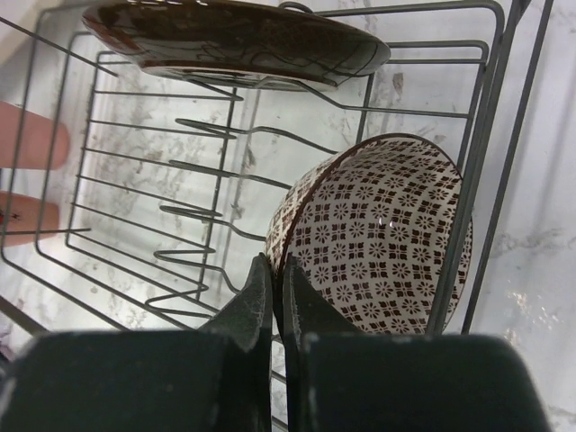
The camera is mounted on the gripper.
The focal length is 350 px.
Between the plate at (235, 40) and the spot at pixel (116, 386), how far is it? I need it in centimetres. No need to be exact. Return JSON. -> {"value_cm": 15}
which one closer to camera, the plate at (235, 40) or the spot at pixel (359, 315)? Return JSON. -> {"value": "plate at (235, 40)"}
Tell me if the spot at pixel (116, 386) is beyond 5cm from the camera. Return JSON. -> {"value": false}
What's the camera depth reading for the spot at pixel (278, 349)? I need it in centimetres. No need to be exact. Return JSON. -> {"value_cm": 9}
